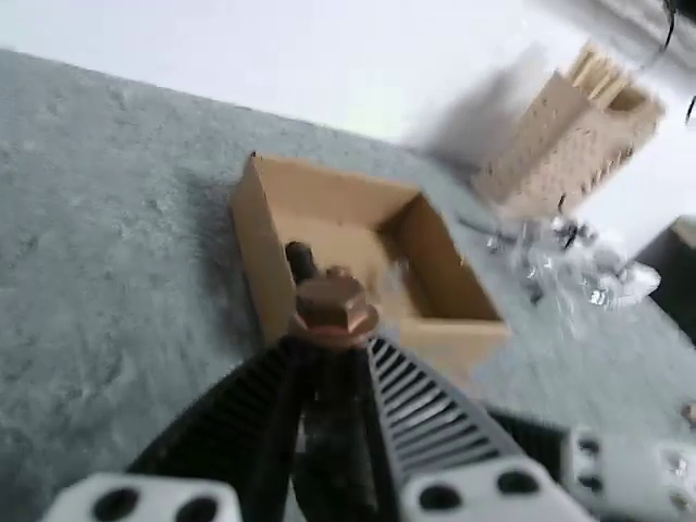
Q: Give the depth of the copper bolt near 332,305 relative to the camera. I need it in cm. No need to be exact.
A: 11 cm
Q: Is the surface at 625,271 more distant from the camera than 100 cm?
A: no
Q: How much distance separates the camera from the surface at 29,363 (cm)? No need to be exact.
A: 21 cm
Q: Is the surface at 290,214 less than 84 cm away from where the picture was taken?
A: yes
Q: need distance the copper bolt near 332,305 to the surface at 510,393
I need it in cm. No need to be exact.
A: 28 cm
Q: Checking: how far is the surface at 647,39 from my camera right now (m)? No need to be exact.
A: 0.62 m
